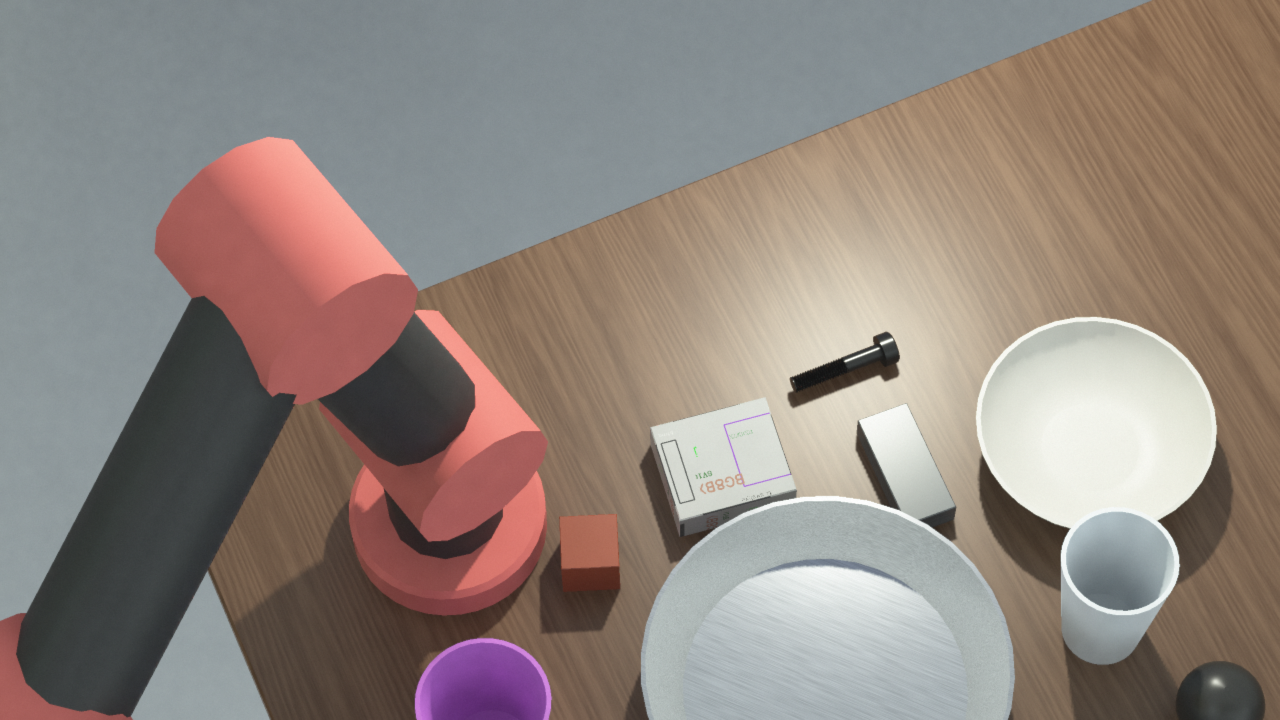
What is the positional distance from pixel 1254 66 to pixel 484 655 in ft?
2.38

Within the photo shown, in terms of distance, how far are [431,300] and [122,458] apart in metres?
0.54

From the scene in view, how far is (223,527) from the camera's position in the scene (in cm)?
176.2

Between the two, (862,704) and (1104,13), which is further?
(1104,13)

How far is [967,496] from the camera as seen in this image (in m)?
2.19

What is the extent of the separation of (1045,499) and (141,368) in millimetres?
1352

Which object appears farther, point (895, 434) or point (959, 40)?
point (959, 40)

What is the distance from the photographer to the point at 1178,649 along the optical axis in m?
2.14

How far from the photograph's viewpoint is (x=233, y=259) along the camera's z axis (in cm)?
172.8

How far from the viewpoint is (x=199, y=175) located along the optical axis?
174.4 centimetres

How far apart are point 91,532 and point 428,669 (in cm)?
35.3

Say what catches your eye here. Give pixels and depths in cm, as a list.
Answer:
- box [721,465]: 217.2 cm
- block [905,466]: 217.6 cm

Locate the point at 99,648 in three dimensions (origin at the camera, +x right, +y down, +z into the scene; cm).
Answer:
(-28.9, 15.4, 173.9)

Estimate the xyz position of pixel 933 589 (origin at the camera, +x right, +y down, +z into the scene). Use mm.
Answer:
(193, 151, 2143)

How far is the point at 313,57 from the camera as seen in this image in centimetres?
344.6

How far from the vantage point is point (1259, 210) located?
7.500 ft

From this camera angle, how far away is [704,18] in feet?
11.35

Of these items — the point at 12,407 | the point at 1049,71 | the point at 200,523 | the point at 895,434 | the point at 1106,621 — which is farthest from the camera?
the point at 12,407
